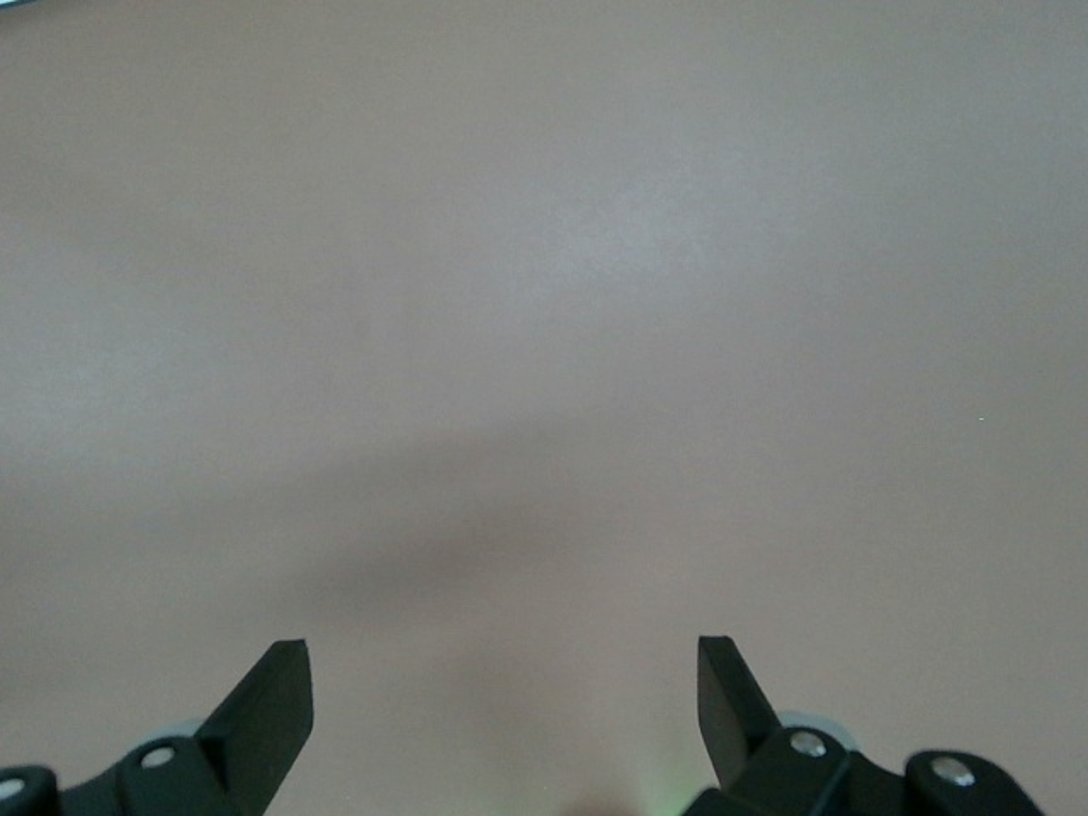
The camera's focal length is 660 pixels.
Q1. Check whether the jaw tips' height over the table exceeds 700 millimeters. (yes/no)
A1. no

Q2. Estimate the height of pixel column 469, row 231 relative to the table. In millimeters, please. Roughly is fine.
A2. approximately 0 millimeters

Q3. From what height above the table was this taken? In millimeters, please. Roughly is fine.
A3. approximately 651 millimeters

